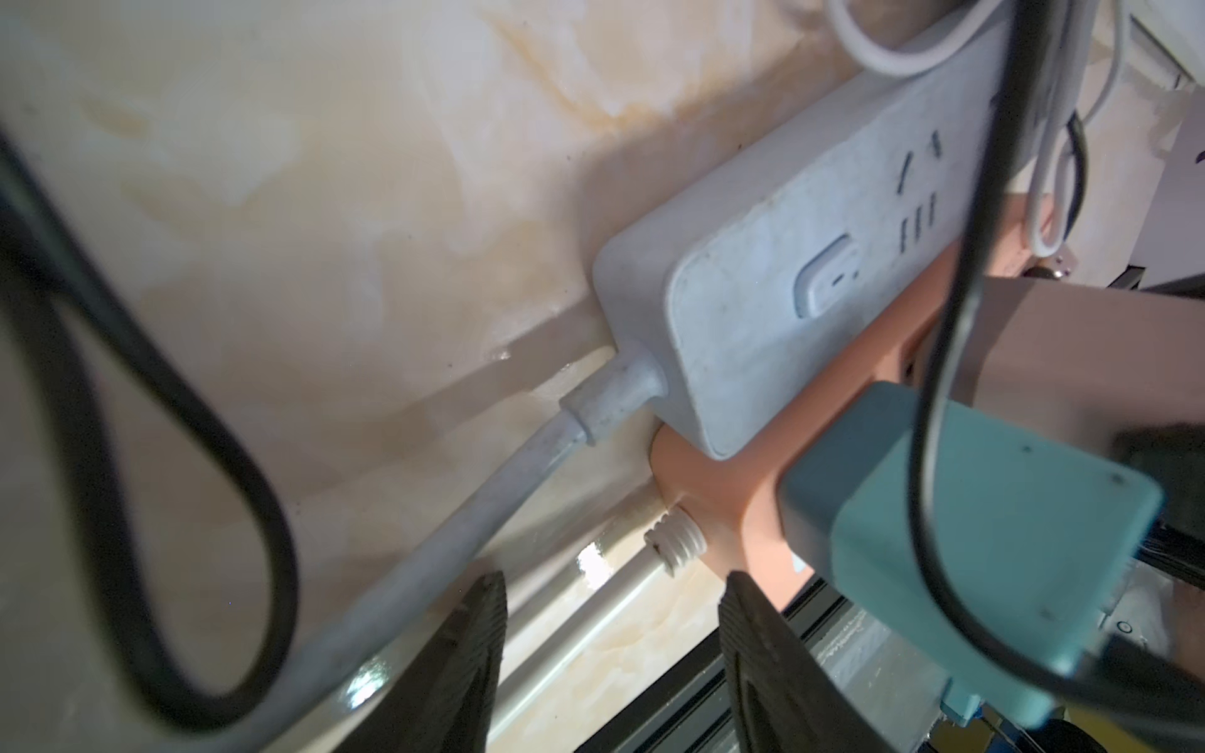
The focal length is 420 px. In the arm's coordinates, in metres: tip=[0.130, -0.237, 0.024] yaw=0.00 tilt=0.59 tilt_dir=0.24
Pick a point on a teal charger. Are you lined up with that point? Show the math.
Teal charger: at (1048, 513)
Where the gripper would land: (575, 564)
Offset right in the picture ~ 0.051 m
Offset up in the picture ~ 0.035 m
Picture right, in the arm's axes = (cos(yaw), sin(yaw)) = (cos(0.00), sin(0.00)) = (1.000, 0.000)
Picture up, in the arm's axes = (-sin(yaw), cos(yaw)) = (0.000, 1.000)
Move = offset right * picture right + offset up * picture up = 0.051 * (1.000, 0.000) + 0.035 * (0.000, 1.000) = (0.051, 0.035) m
New position = tip + move = (0.130, -0.237) + (0.051, 0.035) = (0.181, -0.202) m
Distance to move = sqrt(0.051**2 + 0.035**2) = 0.062 m
Lined up (within 0.02 m)? 0.062 >= 0.02, so no
